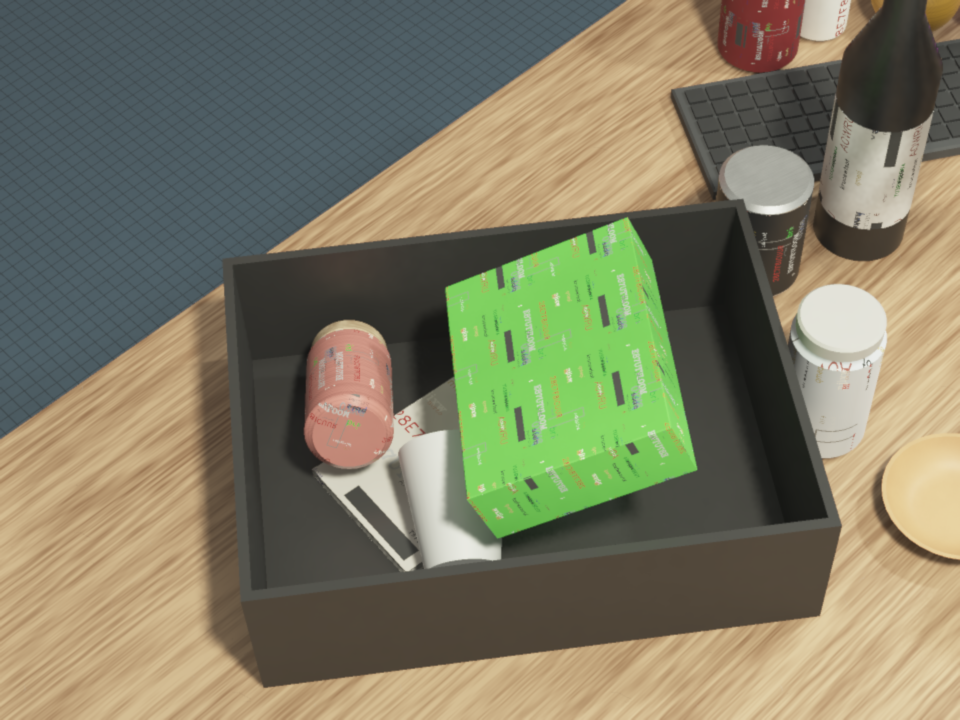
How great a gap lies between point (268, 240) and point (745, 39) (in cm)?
118.6

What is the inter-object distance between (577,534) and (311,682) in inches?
8.85

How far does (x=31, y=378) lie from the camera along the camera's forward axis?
2489 mm

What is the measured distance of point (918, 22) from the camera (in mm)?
1309

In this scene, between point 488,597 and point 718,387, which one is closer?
point 488,597

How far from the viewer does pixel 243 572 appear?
1.174 meters

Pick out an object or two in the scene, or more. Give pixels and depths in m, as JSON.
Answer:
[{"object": "jar", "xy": [838, 362], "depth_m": 1.269}, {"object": "box", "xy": [565, 381], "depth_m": 1.216}]

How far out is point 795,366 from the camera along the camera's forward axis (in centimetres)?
129.6

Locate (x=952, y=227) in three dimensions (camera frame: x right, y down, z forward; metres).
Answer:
(0.398, -0.112, 1.503)

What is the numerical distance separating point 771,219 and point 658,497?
0.769 feet

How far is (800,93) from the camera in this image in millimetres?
1582

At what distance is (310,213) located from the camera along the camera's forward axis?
2.667 m

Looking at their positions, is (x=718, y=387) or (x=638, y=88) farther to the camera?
(x=638, y=88)

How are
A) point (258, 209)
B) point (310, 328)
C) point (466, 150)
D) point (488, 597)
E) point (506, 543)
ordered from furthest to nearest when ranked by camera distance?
point (258, 209) > point (466, 150) > point (310, 328) > point (506, 543) > point (488, 597)

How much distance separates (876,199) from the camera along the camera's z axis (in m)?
1.423

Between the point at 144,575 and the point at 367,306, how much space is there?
270 millimetres

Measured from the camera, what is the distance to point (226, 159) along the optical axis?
2.741 metres

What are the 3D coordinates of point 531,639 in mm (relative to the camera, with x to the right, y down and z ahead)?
(36, 196, 1250)
